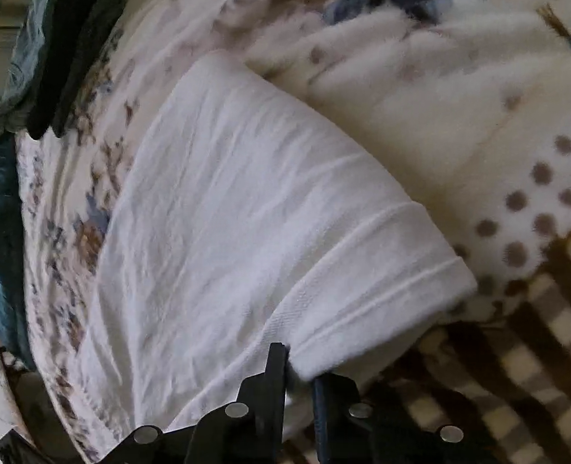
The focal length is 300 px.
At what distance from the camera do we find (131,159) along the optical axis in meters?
0.286

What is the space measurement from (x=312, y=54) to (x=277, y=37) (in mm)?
42

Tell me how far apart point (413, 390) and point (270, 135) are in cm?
15.7

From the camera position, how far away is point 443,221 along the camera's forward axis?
0.453 feet

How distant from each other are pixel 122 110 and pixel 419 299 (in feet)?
1.247

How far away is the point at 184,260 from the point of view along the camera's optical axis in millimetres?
192

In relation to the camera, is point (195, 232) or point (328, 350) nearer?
point (328, 350)

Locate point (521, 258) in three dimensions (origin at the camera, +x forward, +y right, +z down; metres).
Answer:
(0.115, 0.120, 0.008)

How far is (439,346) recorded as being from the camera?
13.3 centimetres

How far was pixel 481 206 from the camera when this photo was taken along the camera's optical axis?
129 millimetres

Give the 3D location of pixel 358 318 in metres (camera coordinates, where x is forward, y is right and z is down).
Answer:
(0.100, 0.026, 0.030)

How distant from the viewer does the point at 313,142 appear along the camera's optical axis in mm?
135

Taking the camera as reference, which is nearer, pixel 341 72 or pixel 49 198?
pixel 341 72

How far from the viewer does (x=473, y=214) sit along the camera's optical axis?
130 millimetres

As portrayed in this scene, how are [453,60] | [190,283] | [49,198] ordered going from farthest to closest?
[49,198], [190,283], [453,60]

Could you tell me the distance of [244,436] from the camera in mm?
66

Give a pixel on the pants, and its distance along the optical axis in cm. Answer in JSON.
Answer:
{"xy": [227, 219], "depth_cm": 16.8}

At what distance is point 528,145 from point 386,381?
156mm
